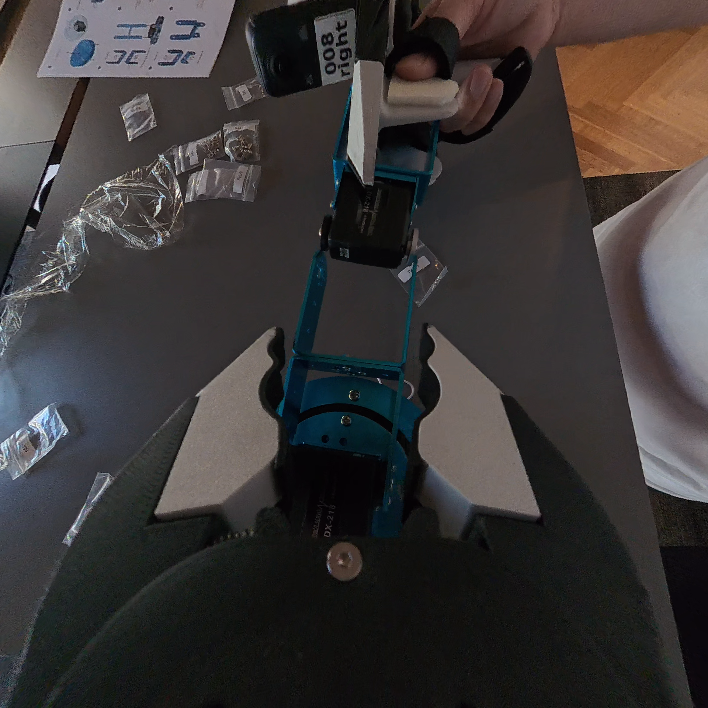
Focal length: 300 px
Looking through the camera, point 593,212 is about 131.9 centimeters away.
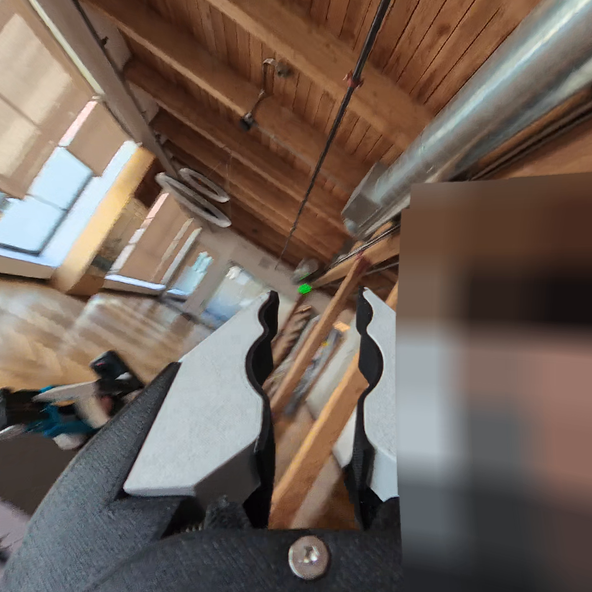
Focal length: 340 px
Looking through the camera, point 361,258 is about 492.4 centimeters away.
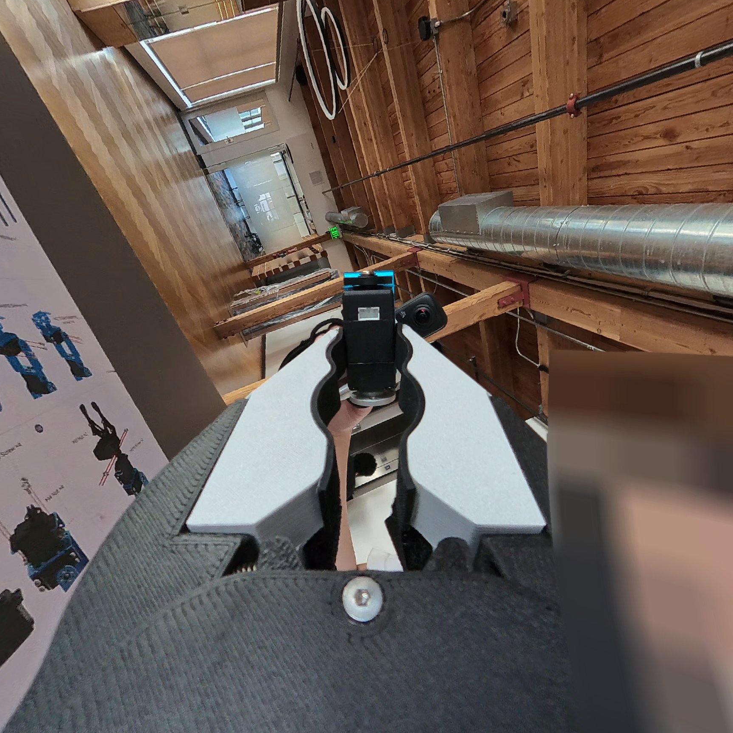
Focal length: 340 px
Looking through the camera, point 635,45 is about 183.7 centimeters away.
